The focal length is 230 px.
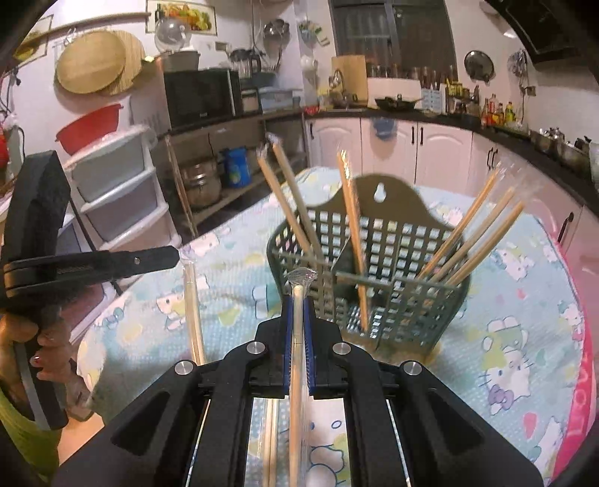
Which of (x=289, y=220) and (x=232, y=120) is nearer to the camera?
(x=289, y=220)

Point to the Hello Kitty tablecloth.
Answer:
[516,337]

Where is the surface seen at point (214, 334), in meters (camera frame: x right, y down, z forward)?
(-0.105, 0.111, 0.263)

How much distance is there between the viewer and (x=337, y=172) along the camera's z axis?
2.259 ft

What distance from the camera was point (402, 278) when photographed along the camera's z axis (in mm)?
163

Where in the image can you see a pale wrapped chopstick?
[298, 337]

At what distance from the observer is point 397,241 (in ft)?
0.73

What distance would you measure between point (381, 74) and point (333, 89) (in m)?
0.53

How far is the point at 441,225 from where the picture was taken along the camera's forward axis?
192mm

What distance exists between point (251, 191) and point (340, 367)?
145.3cm

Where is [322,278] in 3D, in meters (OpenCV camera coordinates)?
(0.022, 0.028, 0.202)

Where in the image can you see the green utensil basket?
(393,270)

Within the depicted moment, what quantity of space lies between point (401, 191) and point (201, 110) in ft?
3.19

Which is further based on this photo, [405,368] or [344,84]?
[344,84]

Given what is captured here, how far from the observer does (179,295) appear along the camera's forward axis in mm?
321

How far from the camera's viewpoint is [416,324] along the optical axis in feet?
0.61

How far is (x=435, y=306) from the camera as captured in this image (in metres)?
0.16

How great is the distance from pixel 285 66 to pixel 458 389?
2.25m

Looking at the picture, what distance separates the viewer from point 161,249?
165mm

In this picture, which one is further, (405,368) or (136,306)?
(136,306)
